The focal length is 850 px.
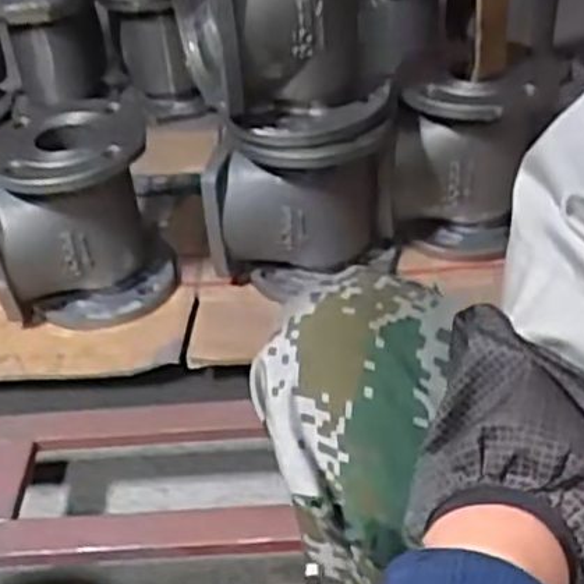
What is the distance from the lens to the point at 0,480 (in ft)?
2.767

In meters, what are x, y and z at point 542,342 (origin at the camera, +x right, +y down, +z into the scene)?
(0.100, 0.020, 0.343)

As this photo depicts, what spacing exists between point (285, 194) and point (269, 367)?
0.473 meters

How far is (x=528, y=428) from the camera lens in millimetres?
302

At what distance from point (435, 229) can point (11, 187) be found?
0.489 metres

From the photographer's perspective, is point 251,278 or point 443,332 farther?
point 251,278

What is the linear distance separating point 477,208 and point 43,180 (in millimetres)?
492

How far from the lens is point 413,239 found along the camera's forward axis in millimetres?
1033

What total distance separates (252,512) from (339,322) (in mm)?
343

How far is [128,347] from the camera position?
2.993ft

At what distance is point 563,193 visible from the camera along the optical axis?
34.1cm

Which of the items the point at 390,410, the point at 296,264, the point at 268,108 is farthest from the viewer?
the point at 296,264

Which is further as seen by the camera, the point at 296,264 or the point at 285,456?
the point at 296,264

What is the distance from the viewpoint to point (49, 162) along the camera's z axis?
2.820ft

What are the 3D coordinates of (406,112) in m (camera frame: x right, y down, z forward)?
(0.125, -0.198, 0.949)

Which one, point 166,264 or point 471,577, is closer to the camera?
point 471,577

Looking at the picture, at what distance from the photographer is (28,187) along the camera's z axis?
2.804 ft

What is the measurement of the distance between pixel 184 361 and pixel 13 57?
750 mm

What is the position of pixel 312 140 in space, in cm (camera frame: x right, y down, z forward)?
(2.0, -14.9, 84.3)

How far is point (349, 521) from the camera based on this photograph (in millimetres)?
450

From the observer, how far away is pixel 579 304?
33.9 cm

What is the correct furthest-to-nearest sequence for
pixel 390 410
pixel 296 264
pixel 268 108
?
pixel 296 264 → pixel 268 108 → pixel 390 410

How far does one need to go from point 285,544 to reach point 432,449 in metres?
0.406
